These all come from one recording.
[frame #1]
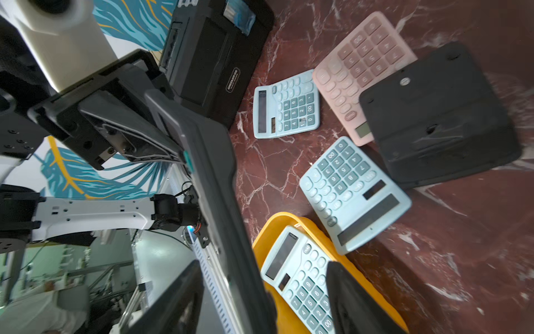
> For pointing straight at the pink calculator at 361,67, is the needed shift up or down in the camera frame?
Up.
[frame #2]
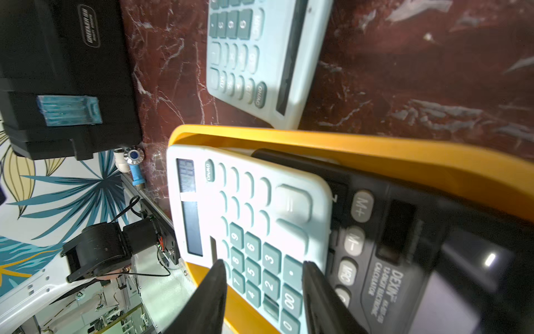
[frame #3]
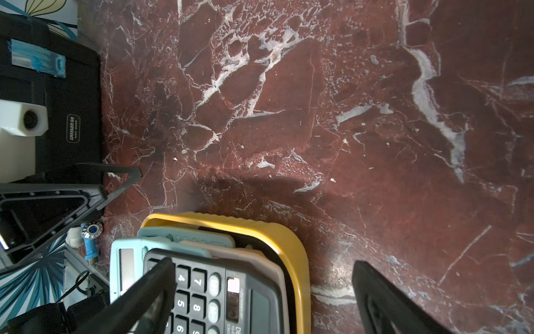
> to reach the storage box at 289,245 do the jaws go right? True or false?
True.
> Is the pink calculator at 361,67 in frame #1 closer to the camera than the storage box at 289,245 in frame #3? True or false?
False.
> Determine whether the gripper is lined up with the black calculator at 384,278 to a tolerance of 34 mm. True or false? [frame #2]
False.
